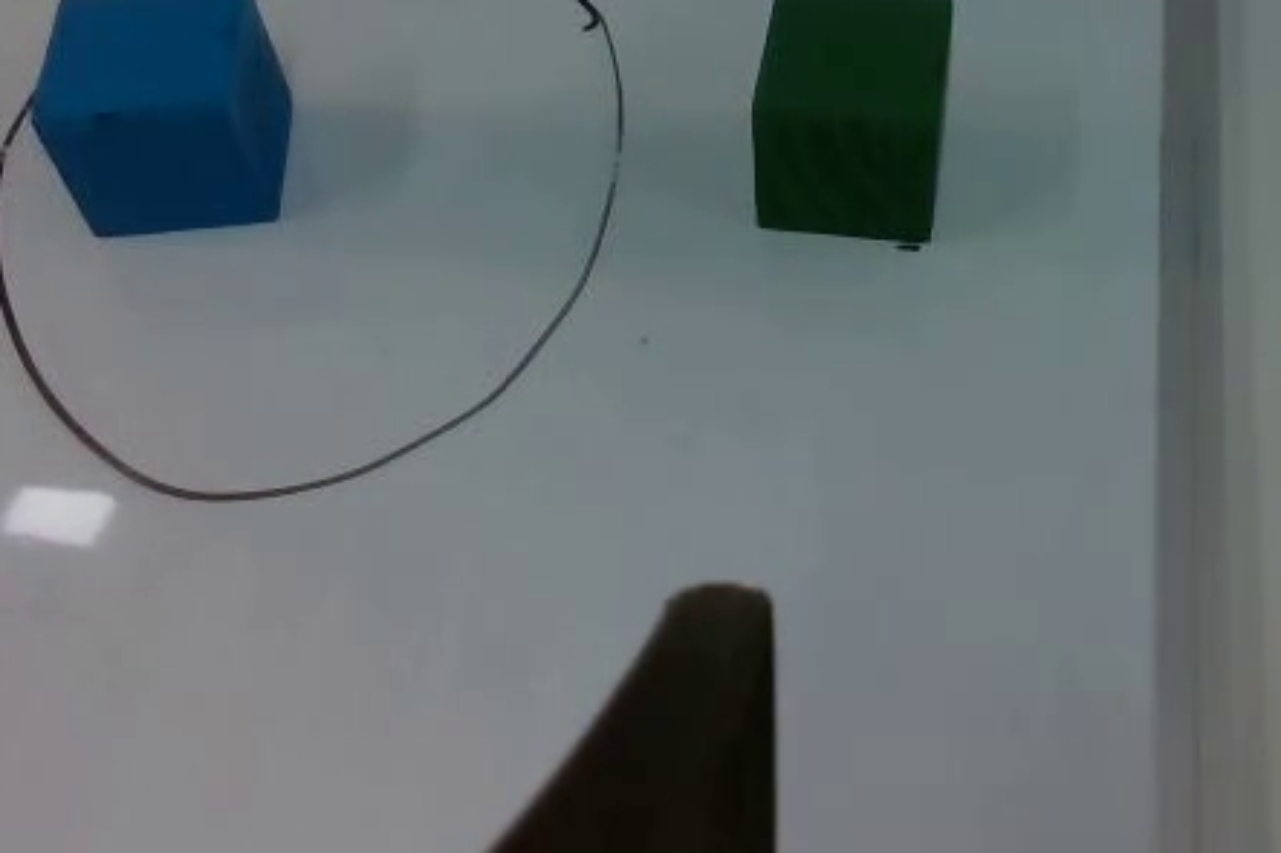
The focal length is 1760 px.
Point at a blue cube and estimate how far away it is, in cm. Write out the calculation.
Position in the image: (169, 102)
Opposite edges: (33, 121), (290, 95)
Span in pixels = √((290 - 33)² + (121 - 95)²) = 258 px
Physical span ≈ 7.2 cm
Distance from the camera = focal length × physical span / span in pixels = 1760 × 7.2 / 258 = 49.1 cm
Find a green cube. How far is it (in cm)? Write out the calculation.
Position in the image: (848, 108)
Opposite edges: (752, 103), (942, 122)
Span in pixels = √((942 - 752)² + (122 - 103)²) = 191 px
Physical span ≈ 4.9 cm
Distance from the camera = focal length × physical span / span in pixels = 1760 × 4.9 / 191 = 45.2 cm
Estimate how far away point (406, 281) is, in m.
0.479
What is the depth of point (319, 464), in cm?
44.2
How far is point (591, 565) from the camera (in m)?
0.421
